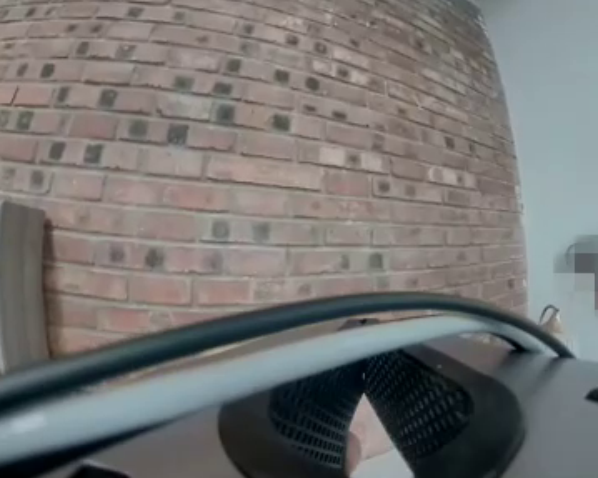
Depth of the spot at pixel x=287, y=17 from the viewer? 0.520 meters.
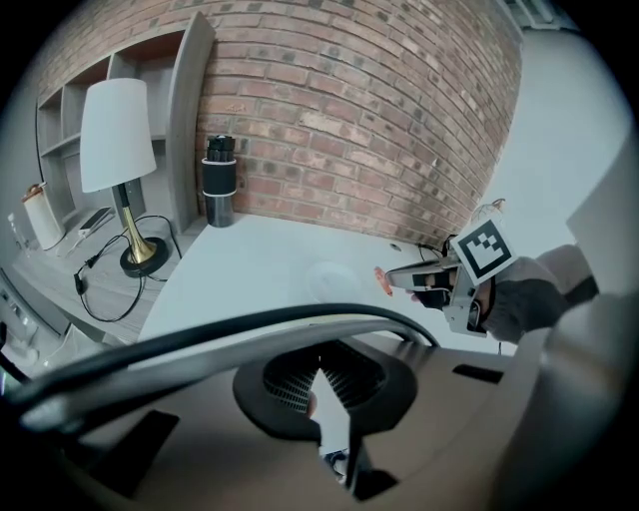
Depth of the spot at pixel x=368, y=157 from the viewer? 0.449 meters.
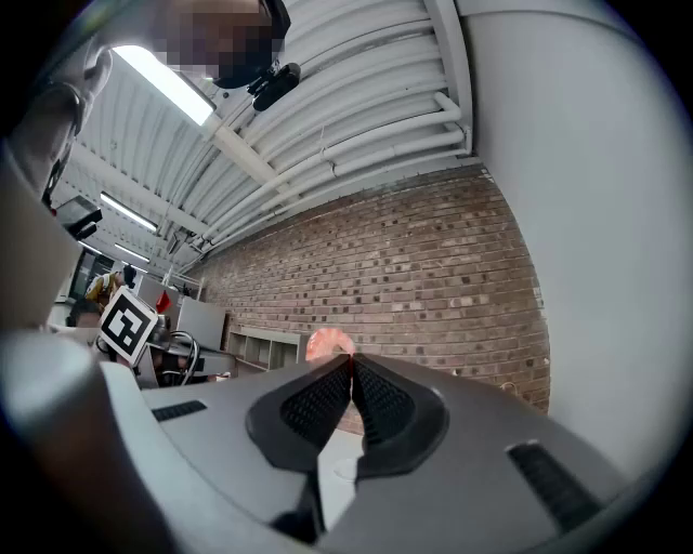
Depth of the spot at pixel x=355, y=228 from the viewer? 1.257 meters.
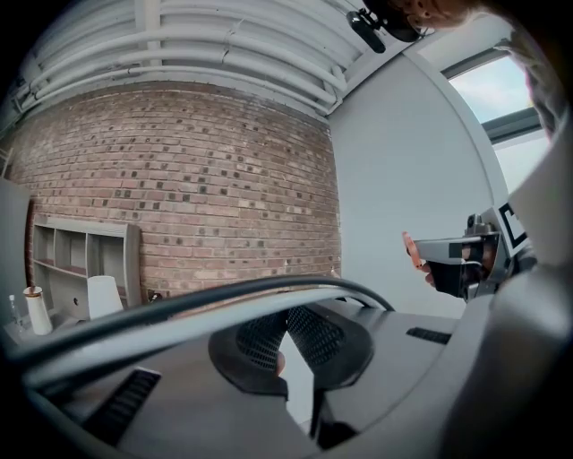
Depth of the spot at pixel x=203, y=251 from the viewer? 0.649 meters.
